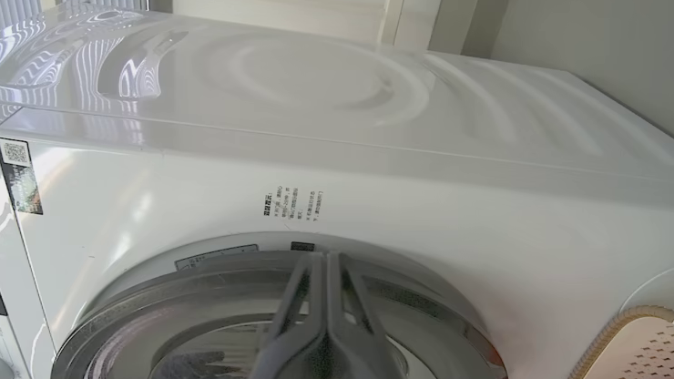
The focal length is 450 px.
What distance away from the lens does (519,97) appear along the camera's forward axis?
569 mm

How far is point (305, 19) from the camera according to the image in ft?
3.892

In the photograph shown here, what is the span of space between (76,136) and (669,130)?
669 millimetres

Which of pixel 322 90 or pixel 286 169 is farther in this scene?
pixel 322 90

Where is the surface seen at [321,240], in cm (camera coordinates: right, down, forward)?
(-1.4, 4.4, 38.5)

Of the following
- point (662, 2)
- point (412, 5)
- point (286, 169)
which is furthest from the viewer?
point (412, 5)

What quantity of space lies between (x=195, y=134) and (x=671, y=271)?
0.450 meters

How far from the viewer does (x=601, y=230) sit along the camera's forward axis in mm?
396

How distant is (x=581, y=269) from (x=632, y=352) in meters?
0.124

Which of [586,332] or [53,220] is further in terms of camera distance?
[586,332]

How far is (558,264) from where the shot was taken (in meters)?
0.415

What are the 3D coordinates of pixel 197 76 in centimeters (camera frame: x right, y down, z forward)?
(-15.0, -12.1, 46.9)

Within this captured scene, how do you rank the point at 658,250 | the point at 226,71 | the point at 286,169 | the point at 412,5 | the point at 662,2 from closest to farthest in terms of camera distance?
the point at 286,169 → the point at 658,250 → the point at 226,71 → the point at 662,2 → the point at 412,5

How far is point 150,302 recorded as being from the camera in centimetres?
36.1

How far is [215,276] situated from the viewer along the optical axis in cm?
35.2

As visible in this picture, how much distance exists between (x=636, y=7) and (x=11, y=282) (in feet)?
2.801

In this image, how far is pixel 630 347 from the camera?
0.457 m

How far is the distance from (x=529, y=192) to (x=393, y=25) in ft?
2.965

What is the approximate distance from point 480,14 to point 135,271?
3.123 feet

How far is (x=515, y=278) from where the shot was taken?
1.379 feet

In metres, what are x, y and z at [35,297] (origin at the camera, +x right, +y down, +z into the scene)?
(-0.292, 0.105, 0.411)

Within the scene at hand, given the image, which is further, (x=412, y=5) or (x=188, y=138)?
(x=412, y=5)

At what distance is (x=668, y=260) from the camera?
41.9 cm
